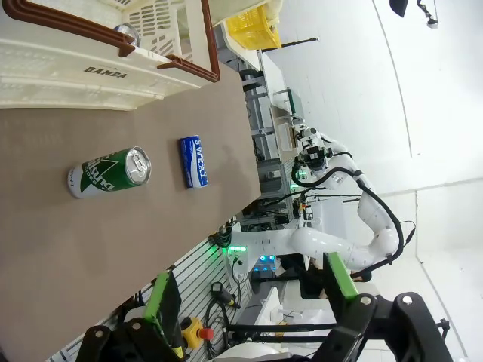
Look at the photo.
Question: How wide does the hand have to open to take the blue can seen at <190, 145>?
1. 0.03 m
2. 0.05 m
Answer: 2

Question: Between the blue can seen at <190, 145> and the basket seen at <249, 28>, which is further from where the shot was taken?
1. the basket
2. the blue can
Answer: 1

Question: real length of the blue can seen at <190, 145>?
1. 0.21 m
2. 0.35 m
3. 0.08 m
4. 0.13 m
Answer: 4

